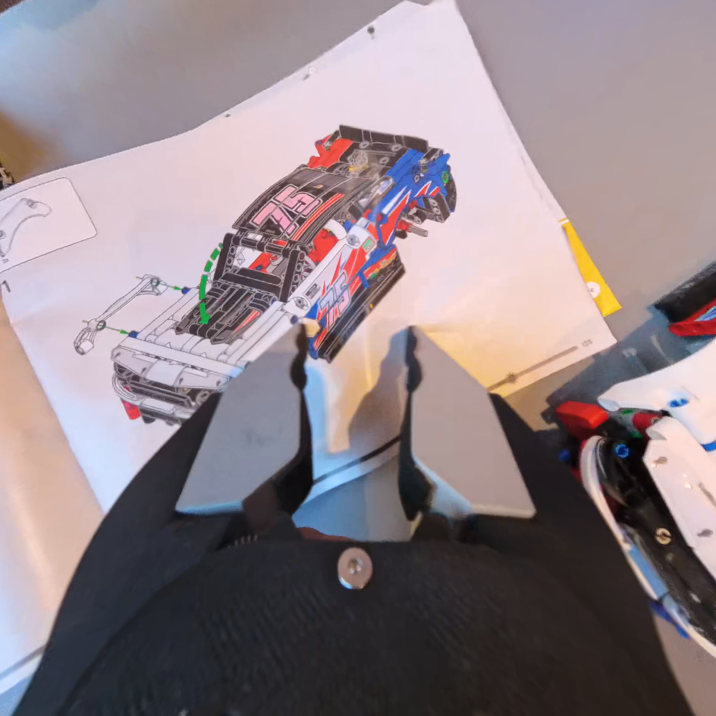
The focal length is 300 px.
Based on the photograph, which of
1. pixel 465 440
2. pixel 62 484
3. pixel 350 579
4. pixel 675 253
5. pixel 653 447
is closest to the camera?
pixel 350 579

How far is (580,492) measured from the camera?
0.065 m

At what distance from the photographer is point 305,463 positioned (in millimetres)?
75

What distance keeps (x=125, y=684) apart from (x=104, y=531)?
0.029 metres

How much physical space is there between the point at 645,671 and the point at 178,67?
0.270 metres

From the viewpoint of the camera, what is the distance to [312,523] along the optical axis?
148 millimetres

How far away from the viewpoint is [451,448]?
0.075m

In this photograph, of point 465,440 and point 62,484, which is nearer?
point 465,440

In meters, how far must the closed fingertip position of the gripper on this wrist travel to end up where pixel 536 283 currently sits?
0.095

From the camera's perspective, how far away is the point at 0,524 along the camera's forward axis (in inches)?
4.57

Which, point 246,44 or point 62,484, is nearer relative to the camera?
point 62,484

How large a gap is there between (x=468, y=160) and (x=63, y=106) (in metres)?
0.216

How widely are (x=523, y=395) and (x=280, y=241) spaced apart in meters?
0.145

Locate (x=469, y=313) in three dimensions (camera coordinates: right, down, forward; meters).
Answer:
(0.057, -0.023, 0.153)

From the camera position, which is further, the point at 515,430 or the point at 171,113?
the point at 171,113

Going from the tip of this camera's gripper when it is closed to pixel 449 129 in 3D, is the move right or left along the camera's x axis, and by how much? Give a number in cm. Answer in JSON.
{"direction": "right", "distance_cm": 4.8}

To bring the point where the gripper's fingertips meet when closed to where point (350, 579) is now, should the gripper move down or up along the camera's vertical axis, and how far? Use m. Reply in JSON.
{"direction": "down", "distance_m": 0.054}

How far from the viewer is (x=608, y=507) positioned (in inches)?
4.69

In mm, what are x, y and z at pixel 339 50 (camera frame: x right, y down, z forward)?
(-10, -161, 158)

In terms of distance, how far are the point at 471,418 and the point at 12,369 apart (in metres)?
0.192

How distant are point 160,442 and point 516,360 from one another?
0.557ft

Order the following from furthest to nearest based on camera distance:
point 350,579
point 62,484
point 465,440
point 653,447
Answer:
point 62,484 → point 653,447 → point 465,440 → point 350,579

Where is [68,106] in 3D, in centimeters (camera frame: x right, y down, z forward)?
(-15.3, -13.3, 15.9)

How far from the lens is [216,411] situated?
8.5 centimetres

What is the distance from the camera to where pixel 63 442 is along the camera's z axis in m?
0.135

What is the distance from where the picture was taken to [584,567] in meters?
0.053

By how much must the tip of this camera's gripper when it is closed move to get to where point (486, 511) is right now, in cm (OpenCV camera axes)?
(2.7, 4.7, -9.0)
